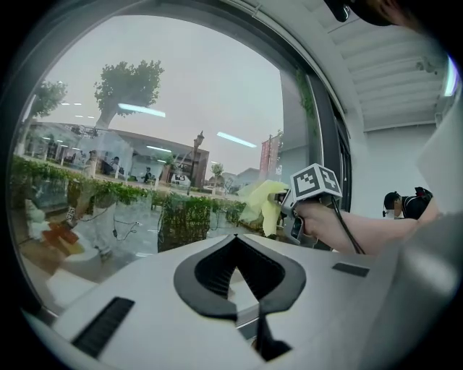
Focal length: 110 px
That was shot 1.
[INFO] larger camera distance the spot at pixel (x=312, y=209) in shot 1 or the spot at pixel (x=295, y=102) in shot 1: spot at pixel (x=295, y=102) in shot 1
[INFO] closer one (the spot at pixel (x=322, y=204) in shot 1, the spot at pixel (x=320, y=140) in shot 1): spot at pixel (x=322, y=204) in shot 1
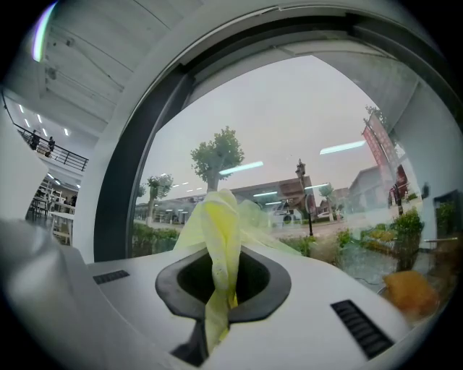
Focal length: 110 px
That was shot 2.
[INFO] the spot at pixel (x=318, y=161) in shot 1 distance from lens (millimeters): 668
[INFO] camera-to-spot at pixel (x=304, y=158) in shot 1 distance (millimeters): 747
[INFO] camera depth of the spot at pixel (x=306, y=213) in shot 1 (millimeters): 193
